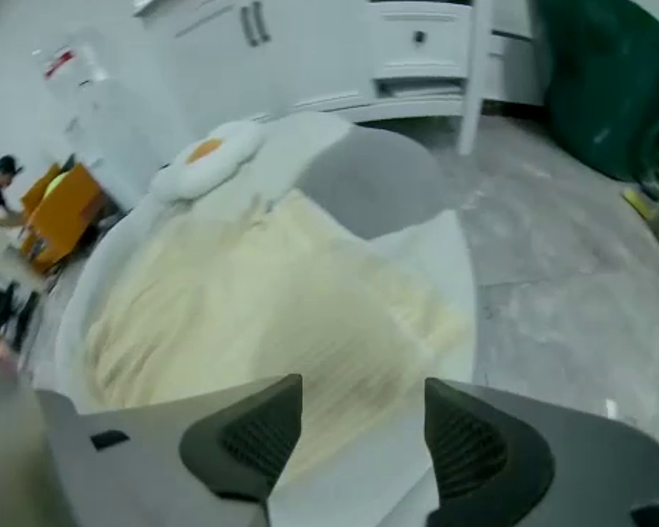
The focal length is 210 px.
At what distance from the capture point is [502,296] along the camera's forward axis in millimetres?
364

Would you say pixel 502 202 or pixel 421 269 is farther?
pixel 502 202

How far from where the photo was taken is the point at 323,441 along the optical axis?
0.12 metres

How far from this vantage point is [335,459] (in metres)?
0.11

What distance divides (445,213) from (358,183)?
128 millimetres

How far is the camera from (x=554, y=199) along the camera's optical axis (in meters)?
0.45

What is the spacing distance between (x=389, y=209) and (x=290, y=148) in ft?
0.98

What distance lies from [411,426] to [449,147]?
3.019 ft

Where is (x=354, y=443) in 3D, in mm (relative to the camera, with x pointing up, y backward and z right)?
(-121, -117, 13)

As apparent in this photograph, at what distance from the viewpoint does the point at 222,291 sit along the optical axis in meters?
0.23

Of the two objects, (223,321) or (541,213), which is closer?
(223,321)

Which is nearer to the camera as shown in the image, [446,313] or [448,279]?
[446,313]

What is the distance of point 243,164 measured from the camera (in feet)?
1.58

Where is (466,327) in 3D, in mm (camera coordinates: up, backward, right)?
(-51, -145, 108)

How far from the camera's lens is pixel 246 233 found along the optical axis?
0.30 metres

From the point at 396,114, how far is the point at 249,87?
0.47 meters

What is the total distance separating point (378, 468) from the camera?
0.11 metres
